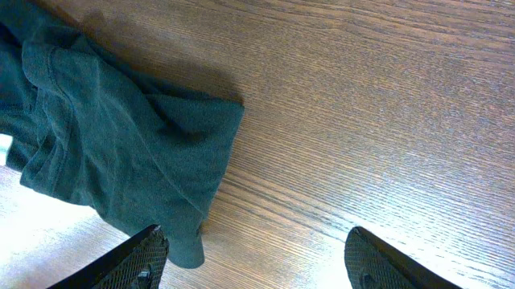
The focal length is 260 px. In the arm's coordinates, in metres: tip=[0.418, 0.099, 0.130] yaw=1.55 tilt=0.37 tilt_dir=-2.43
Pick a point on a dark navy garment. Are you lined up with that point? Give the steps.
Dark navy garment: pixel (122, 143)
Where the gripper would land: (295, 159)
Gap right in the picture ≈ -0.164 m
Gap up in the picture ≈ 0.010 m
Picture right, in the arm's axes = (cos(yaw), sin(yaw)) = (cos(1.55), sin(1.55)) = (0.021, 1.000)
Picture up, in the arm's axes = (-sin(yaw), cos(yaw)) = (-1.000, 0.021)
Move = gap right · picture right + gap up · picture up = -0.164 · (0.021, 1.000) + 0.010 · (-1.000, 0.021) = (-0.013, -0.164) m
New position = tip + move = (0.418, 0.099) + (-0.013, -0.164) = (0.405, -0.065) m
Length of the move = √((-0.013)² + (-0.164)²) = 0.165 m
Lined up (within 0.02 m)? 0.165 ≥ 0.02, so no
